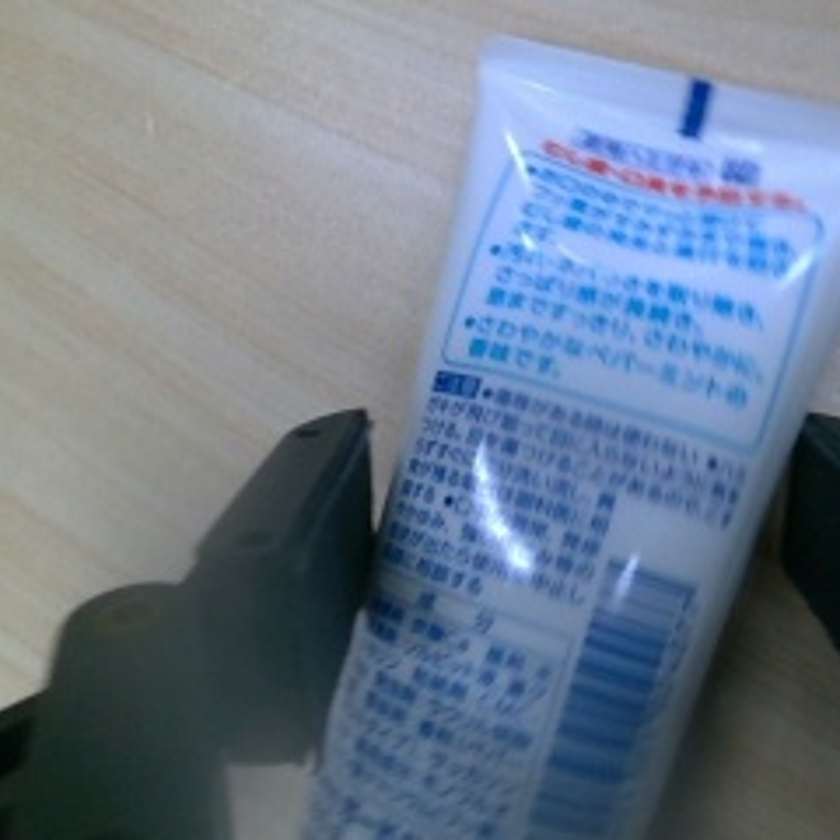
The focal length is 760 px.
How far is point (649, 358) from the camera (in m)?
0.080
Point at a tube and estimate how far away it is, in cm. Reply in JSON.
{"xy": [680, 201], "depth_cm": 8.2}
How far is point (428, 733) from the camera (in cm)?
7.9
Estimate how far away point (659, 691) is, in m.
0.080
